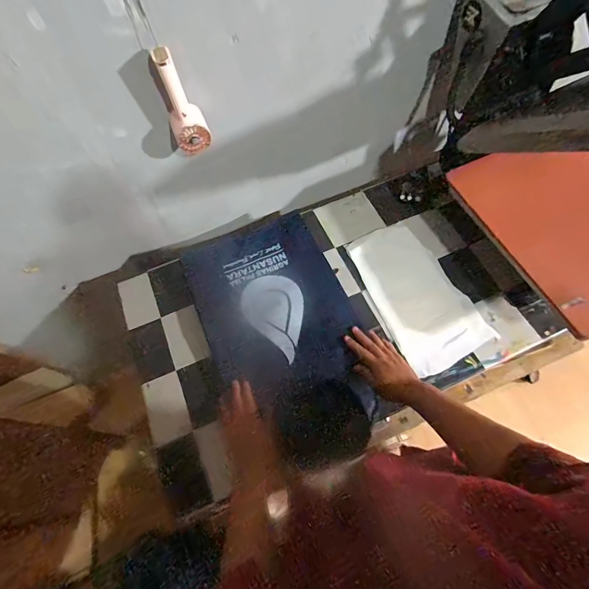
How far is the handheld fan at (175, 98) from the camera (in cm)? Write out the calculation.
Edges: (153, 48), (198, 153)
Physical size ≈ 18.8 cm
Size in pixels = sqrt((198 - 153)^2 + (153 - 48)^2) = 114 px
Focal length ≈ 350 px
Distance from the camera = focal length * physical size / size in pixels = 350 * 18.8 / 114 = 57.7 cm
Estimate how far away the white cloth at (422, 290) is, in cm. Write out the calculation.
Edges: (370, 233), (461, 359)
Physical size ≈ 33.0 cm
Size in pixels = sqrt((461 - 370)^2 + (359 - 233)^2) = 155 px
Distance from the camera = focal length * physical size / size in pixels = 350 * 33.0 / 155 = 74.5 cm
